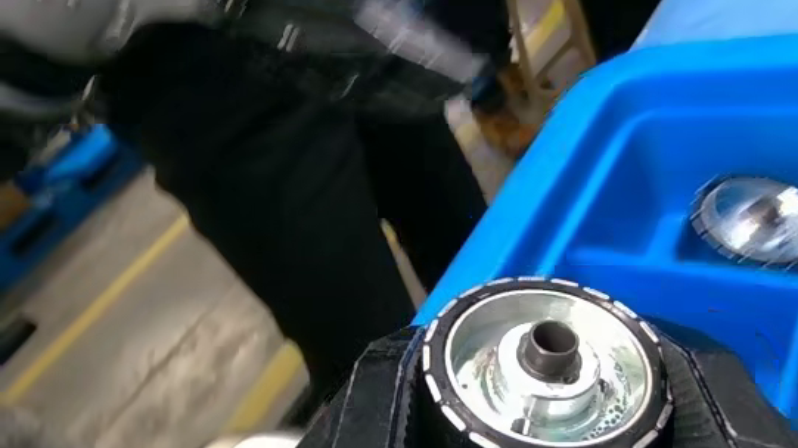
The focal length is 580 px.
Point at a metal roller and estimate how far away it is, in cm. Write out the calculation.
Pixel: (546, 376)
Opposite edges: (432, 419), (669, 399)
Size in the image = sqrt((669 - 432)**2 + (419 - 399)**2) = 238 px
Physical size ~ 3.1 cm
Distance = focal length * physical size / size in the image = 580 * 3.1 / 238 = 7.6 cm
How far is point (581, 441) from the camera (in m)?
0.073
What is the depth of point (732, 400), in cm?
6.9
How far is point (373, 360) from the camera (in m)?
0.082
